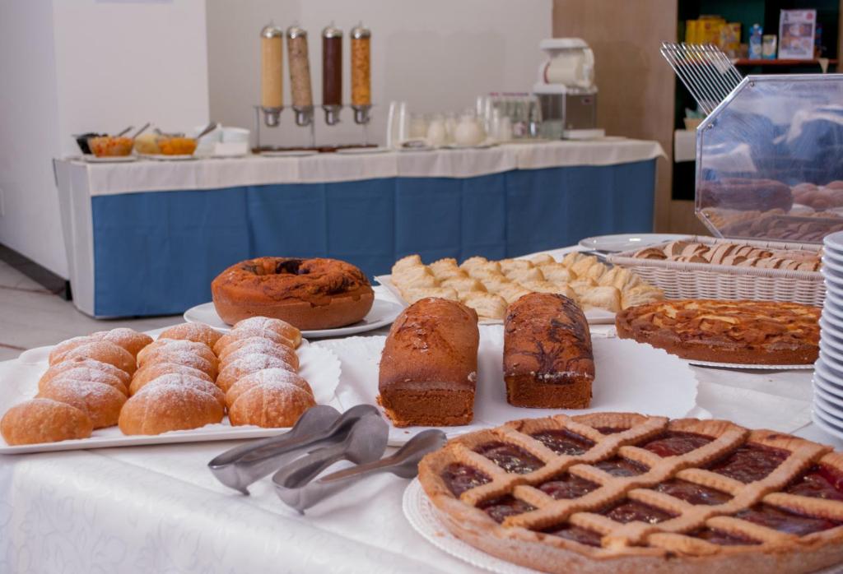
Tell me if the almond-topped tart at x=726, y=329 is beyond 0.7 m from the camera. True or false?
true

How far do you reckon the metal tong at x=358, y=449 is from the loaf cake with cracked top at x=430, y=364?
0.18 m

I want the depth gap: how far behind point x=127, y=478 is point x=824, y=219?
0.88 m

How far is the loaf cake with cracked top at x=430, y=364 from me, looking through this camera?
1.50 m

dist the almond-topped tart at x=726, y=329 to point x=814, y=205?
0.61 m

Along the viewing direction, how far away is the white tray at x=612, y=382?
1.60 m

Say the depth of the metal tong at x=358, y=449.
1.35 m

